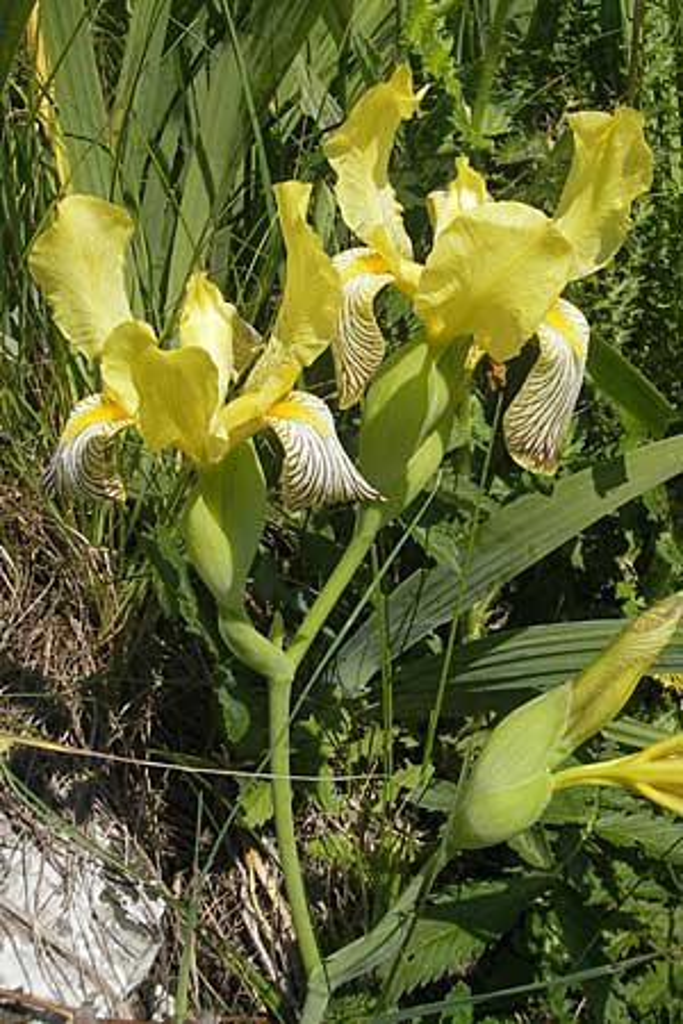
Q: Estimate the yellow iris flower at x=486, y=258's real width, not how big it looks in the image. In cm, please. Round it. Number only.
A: 7
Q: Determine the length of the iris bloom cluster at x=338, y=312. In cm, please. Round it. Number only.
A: 13
